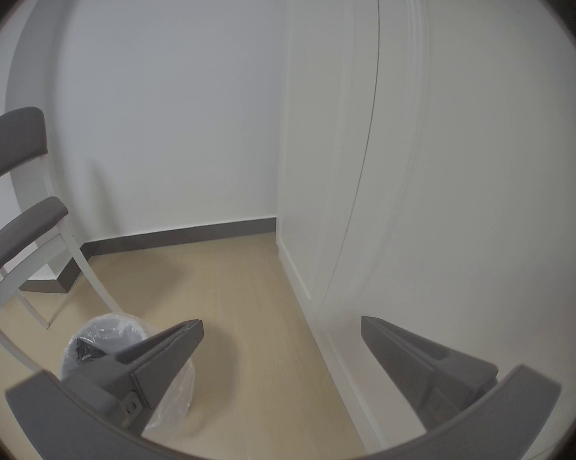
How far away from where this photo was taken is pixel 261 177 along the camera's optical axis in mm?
787

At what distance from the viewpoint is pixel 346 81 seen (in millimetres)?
201

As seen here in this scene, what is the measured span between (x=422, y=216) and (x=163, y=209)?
2.962 feet

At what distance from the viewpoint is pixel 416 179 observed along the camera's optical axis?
0.143m

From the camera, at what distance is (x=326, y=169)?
0.977ft

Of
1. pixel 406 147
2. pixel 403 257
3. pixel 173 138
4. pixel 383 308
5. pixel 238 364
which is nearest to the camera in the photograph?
pixel 406 147

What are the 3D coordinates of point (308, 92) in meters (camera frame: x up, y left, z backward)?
(0.289, -0.045, -0.306)

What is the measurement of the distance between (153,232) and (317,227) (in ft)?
2.692

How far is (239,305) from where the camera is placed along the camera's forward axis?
0.558 m

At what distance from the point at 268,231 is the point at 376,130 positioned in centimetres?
81.4

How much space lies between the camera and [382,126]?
16.8 cm

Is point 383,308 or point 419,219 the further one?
point 383,308

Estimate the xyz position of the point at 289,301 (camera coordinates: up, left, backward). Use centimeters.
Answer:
(-25.5, -0.5, -59.3)

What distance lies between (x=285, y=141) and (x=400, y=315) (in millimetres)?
490

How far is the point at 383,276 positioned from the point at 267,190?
0.713 meters

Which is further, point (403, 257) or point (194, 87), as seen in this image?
point (194, 87)

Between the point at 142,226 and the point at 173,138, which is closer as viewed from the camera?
the point at 173,138

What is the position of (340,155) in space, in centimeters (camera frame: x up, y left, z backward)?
(11.5, -8.2, -25.2)

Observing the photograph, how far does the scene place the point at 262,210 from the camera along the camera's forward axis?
2.891 feet

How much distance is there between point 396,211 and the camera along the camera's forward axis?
0.568 ft

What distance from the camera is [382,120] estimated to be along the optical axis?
0.546ft

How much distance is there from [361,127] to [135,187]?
87.0cm

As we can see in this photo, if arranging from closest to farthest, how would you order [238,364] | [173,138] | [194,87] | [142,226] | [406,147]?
1. [406,147]
2. [238,364]
3. [194,87]
4. [173,138]
5. [142,226]
